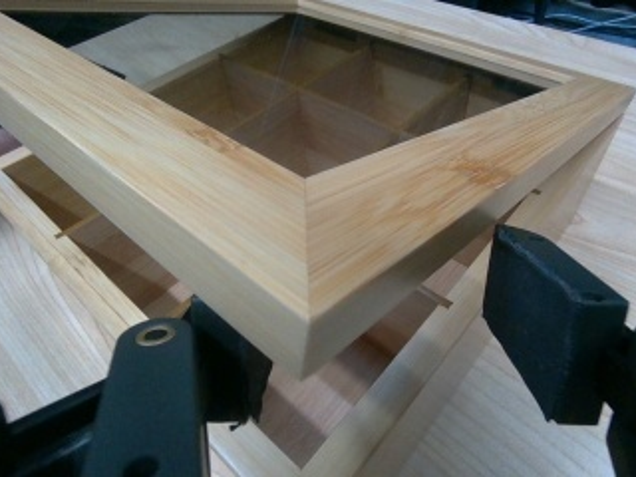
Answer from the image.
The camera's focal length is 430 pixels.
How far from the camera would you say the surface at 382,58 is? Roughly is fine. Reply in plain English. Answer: 28cm.
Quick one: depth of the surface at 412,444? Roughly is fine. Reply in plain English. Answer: 17cm.
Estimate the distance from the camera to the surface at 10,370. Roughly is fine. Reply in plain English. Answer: It's roughly 23cm from the lens.
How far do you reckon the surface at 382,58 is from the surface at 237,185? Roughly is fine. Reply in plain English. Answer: Around 23cm, point to point.
